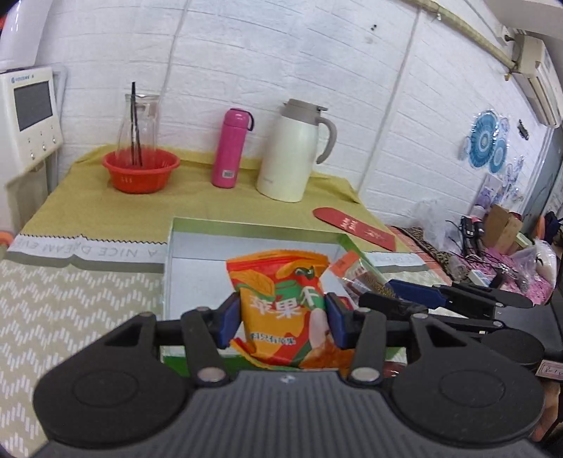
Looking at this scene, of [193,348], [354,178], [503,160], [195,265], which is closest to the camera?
[193,348]

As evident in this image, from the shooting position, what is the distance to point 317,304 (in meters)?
0.138

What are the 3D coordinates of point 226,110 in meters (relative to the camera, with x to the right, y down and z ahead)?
(-0.163, -0.315, 0.603)

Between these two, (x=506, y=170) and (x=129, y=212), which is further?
(x=506, y=170)

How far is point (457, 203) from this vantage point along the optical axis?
1.137 m

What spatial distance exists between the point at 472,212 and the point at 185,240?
4.828 ft

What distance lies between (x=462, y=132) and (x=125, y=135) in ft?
3.957

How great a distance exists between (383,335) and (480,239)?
1.340 m

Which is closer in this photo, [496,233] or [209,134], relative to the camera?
[209,134]

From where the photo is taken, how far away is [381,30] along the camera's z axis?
0.580 metres

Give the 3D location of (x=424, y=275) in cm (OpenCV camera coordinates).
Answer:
(30.1, 9.3, 52.8)

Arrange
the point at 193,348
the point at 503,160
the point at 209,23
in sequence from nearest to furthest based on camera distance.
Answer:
the point at 193,348 → the point at 209,23 → the point at 503,160

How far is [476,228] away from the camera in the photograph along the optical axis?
1.045 meters

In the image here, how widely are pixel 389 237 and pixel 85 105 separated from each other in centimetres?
86.9

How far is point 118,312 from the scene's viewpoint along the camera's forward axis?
244 millimetres

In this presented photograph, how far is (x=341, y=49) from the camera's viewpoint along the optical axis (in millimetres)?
595

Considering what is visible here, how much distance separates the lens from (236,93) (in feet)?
1.923

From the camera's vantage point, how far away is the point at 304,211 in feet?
2.130

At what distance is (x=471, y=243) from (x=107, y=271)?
1.307 meters

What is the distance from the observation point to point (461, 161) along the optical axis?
989 mm

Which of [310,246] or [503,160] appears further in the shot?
[503,160]

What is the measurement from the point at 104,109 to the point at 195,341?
0.684m

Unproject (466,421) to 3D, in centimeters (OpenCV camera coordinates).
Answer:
(3.8, 4.0, 3.5)
